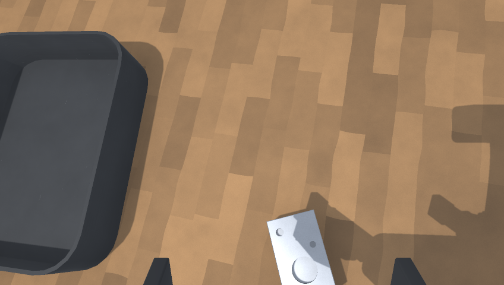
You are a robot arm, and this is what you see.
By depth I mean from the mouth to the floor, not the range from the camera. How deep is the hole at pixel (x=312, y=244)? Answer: roughly 0.4 cm
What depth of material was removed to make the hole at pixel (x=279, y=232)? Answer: roughly 0.4 cm
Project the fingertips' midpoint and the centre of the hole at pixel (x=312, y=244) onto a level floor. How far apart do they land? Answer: roughly 1.9 cm
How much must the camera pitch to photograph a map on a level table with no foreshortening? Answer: roughly 19 deg
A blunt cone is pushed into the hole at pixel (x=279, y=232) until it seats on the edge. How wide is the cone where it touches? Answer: roughly 0.7 cm
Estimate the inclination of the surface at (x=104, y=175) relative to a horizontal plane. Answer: roughly 90 deg
